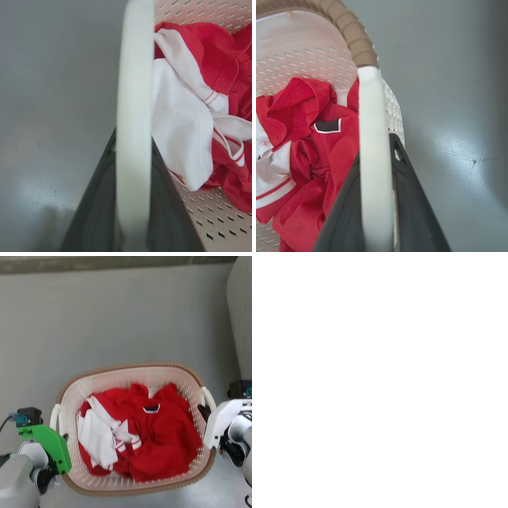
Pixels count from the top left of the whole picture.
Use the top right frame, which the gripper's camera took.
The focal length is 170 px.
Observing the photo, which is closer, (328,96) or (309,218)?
(309,218)

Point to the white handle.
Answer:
(371, 115)

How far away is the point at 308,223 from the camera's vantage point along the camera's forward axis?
0.157m

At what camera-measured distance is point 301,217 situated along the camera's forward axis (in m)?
0.158

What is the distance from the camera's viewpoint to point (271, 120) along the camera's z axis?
0.195 m

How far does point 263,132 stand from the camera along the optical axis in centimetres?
20.2

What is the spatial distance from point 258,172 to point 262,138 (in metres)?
0.045

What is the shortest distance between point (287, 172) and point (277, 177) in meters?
0.011

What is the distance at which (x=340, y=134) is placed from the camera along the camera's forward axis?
0.178m

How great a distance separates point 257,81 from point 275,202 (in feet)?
0.483

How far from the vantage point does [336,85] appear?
20.9 cm

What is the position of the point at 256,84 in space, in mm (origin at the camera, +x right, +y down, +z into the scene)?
(-160, -53, 210)

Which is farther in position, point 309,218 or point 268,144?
point 268,144

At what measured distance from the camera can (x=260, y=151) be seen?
0.195 m

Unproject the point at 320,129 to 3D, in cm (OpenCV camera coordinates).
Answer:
(-6.8, 0.3, 18.6)

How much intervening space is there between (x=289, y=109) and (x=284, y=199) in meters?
0.101

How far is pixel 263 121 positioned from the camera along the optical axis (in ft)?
0.643
